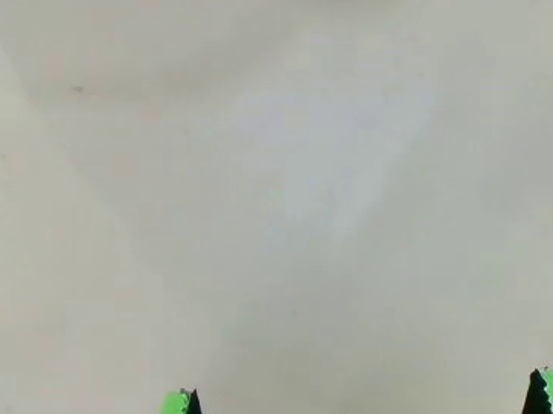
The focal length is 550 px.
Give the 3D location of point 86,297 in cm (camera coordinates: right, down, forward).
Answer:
(-14.1, 6.4, 38.9)

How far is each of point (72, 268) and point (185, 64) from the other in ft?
0.59

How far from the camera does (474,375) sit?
1.318 ft

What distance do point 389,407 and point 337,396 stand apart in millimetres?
42

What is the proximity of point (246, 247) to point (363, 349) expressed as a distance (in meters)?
0.12

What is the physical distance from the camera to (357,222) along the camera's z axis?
0.41 m

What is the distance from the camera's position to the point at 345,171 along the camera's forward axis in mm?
421

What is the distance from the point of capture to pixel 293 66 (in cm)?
43.2

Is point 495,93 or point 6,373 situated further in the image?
point 495,93

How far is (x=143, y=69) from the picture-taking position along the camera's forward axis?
42.2 centimetres

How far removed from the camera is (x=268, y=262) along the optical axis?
0.40m

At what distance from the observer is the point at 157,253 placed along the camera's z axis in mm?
398

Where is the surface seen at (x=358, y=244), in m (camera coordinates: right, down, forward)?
(0.062, 0.028, 0.412)

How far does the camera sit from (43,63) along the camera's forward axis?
41.7cm

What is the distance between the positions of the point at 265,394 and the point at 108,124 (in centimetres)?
23.6

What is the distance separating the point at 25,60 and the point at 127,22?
3.55 inches

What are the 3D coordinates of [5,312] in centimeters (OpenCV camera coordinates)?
(-20.6, 7.5, 37.9)

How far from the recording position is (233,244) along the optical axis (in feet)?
1.32

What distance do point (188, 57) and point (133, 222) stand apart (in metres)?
0.14
